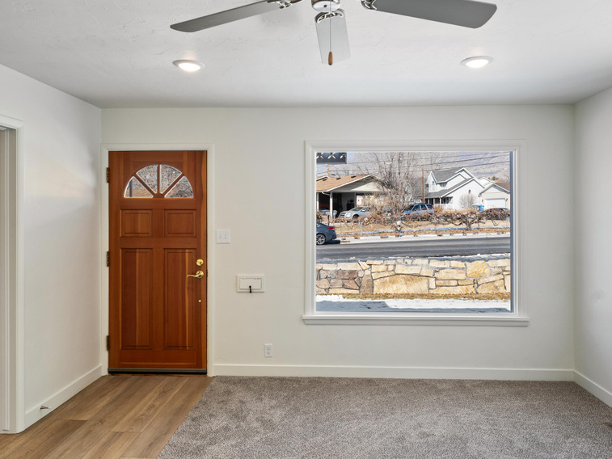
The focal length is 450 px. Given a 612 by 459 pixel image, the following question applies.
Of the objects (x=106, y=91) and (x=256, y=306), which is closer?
(x=106, y=91)

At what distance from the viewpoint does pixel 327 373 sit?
3960 mm

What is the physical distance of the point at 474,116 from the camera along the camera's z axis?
378 centimetres

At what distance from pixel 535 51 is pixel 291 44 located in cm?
138

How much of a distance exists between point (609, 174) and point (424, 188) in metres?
1.38

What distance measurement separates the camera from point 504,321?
3818 millimetres

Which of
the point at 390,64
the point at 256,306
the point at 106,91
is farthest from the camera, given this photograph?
the point at 256,306

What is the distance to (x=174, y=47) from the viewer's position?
2.46 m

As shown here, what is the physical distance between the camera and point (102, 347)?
407cm

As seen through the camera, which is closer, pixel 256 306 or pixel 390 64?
pixel 390 64

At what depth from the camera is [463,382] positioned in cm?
379

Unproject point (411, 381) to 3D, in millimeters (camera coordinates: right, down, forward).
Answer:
(901, 1292, 3849)

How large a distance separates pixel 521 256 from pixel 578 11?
2281 millimetres

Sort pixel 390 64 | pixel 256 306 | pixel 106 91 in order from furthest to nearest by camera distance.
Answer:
pixel 256 306, pixel 106 91, pixel 390 64

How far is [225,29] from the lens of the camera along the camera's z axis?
2207mm

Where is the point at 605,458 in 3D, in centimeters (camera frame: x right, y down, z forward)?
(174, 133, 259)

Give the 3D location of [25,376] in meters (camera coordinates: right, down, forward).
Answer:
(-1.87, 0.98, 3.09)

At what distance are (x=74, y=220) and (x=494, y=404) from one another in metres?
3.54

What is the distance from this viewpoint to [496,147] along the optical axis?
12.4 ft

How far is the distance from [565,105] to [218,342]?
363 cm

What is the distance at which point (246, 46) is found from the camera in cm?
243

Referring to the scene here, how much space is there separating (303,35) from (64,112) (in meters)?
2.19

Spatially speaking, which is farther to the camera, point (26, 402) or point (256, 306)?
point (256, 306)
